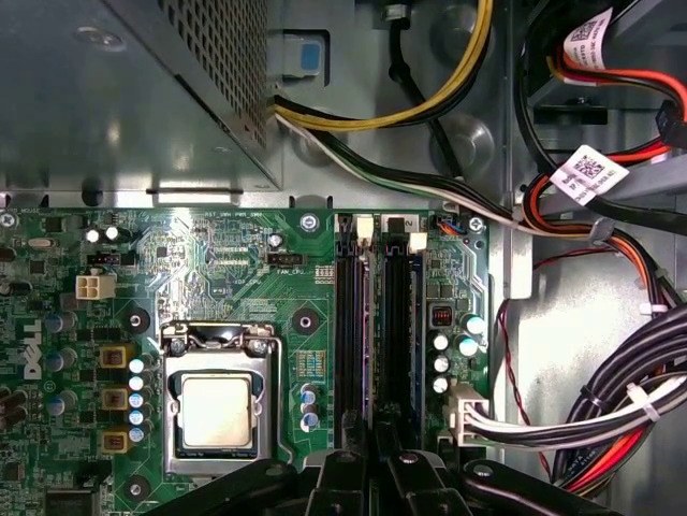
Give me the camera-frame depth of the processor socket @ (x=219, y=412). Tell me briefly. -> About 0.182 m.
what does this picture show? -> it shows the inside of an open desktop computer, with a green motherboard, memory slots and bundles of cables, and a black gripper reaching in from the bottom edge.
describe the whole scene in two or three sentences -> a green dell motherboard sits inside a grey metal computer case, with a shiny square processor on the left and upright memory slots near the middle. a metal box with a perforated side is at the top left, and bundles of black, yellow, white, red and orange cables run along the top and right. black gripper fingers poke in from the bottom.
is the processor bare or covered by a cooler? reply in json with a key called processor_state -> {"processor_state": "bare"}
